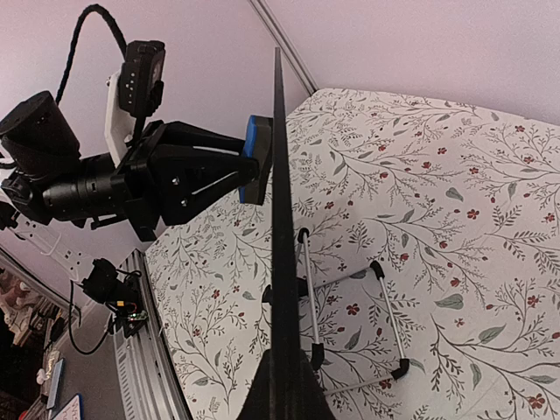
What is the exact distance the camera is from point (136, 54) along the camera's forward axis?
0.168m

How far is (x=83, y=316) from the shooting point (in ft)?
2.406

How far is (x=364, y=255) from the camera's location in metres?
0.395

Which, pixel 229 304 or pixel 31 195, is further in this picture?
pixel 229 304

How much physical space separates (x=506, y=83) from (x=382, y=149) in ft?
0.860

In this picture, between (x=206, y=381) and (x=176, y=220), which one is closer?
(x=176, y=220)

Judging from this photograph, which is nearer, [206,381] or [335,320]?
[335,320]

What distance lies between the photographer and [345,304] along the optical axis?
0.362 metres

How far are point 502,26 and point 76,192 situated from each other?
58.3 cm

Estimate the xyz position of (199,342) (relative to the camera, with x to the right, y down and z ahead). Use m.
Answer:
(-0.134, 0.219, 0.442)

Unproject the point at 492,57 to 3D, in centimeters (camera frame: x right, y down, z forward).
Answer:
(34.5, -24.8, 36.1)

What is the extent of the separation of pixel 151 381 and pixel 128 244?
1.558 ft

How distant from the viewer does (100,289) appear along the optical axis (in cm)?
52.9

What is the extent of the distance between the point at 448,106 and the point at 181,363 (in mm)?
671

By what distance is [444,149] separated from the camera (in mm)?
433

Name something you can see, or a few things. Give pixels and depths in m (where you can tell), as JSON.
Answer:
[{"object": "wire stand", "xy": [391, 314]}, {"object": "whiteboard", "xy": [278, 219], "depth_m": 0.083}, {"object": "eraser", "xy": [256, 157], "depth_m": 0.229}]

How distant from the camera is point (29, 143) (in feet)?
0.559

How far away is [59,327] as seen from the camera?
78.9cm
